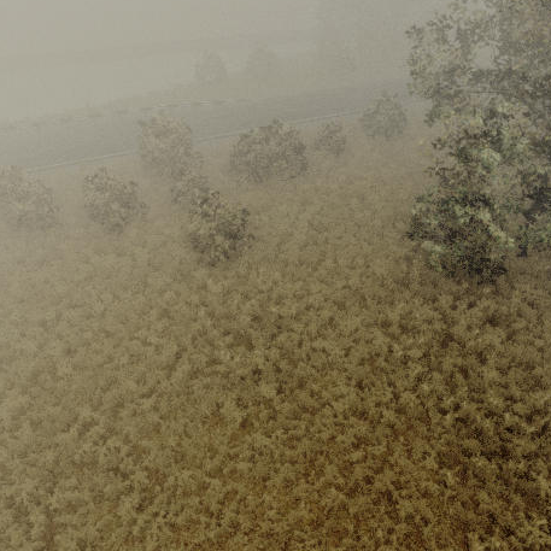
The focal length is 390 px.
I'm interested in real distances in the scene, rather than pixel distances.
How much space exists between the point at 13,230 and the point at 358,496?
19.5 m

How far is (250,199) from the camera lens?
21.2 metres

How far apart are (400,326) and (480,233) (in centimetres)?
433

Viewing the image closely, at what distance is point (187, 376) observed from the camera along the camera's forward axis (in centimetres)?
1265

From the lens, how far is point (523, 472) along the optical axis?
9.73 meters

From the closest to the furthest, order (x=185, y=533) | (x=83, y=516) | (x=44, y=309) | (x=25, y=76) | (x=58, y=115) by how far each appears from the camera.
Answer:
(x=185, y=533) → (x=83, y=516) → (x=44, y=309) → (x=58, y=115) → (x=25, y=76)

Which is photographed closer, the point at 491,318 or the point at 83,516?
the point at 83,516

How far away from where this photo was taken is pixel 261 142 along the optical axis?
22377mm

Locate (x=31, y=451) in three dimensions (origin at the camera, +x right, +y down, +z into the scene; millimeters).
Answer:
(-6728, 4880, 11579)

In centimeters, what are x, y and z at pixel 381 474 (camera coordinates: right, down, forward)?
(270, 497, 968)

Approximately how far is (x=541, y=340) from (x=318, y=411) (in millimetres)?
7859

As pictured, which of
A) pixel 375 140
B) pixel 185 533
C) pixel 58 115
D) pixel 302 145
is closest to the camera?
pixel 185 533

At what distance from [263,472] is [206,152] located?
21.8 m

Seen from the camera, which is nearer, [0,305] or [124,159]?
[0,305]

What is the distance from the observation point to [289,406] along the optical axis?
37.8 ft

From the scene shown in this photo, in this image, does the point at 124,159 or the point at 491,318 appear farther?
the point at 124,159

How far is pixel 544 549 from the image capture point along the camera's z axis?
835cm

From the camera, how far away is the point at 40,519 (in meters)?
9.96

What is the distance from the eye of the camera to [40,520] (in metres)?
9.97

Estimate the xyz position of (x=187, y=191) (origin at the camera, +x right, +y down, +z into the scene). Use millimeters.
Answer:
(-4423, -4380, 20085)
